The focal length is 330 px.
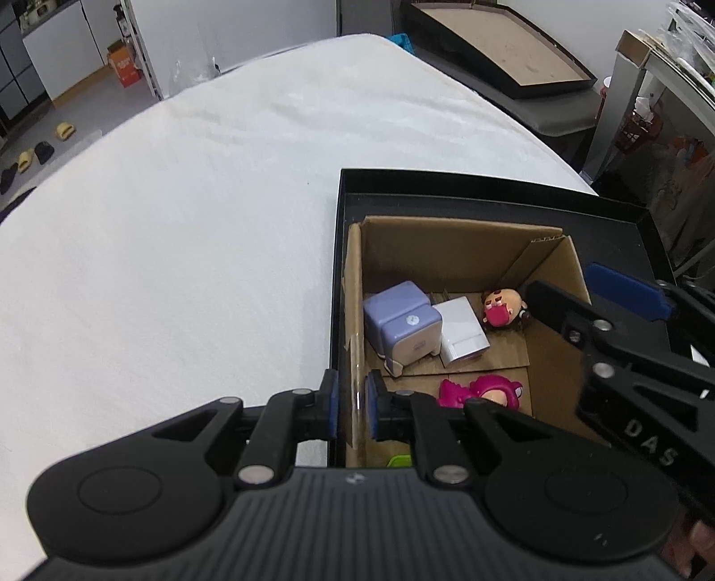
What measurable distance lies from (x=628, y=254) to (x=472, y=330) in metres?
0.28

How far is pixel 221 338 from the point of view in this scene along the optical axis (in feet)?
0.88

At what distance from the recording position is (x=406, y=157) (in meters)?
0.37

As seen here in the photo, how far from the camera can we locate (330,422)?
3.83 inches

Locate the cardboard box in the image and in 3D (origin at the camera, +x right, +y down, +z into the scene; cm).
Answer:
[452, 237], at (6.4, -4.0, 20.9)

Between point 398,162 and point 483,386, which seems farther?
point 398,162

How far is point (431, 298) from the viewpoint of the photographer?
27.0 centimetres

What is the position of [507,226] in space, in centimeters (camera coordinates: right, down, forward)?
(10.2, -4.7, 20.0)

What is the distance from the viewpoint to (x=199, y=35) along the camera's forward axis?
3.068ft

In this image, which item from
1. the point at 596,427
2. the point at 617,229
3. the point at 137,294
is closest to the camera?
the point at 596,427

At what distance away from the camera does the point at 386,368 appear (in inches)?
9.59

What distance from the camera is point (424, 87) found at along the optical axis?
0.43 meters

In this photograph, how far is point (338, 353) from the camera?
255 mm

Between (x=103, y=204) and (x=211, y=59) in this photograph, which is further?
(x=211, y=59)

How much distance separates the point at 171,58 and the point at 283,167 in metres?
1.22

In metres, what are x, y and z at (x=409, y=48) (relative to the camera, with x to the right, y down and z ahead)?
(0.115, -0.512, 0.537)

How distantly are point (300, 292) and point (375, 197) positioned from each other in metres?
0.13

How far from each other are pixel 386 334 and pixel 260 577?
18.3 centimetres
